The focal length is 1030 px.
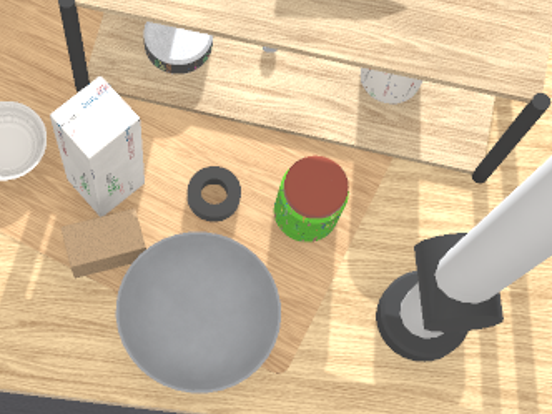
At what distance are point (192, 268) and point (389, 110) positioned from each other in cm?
31.3

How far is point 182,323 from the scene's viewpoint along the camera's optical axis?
1.183 m

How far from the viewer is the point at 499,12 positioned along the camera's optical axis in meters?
1.106

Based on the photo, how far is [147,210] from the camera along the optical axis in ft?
4.023

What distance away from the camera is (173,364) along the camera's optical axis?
1.159m

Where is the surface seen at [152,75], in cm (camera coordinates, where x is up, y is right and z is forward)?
(16.3, -15.3, 127.2)

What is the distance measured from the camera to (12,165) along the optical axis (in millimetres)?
1223

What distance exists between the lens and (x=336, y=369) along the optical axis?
3.901ft

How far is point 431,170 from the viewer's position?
127.8 centimetres

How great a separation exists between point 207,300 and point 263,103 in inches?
10.05

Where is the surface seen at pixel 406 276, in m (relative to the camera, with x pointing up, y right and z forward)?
(-0.079, 0.145, 1.196)

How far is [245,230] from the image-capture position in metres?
1.230
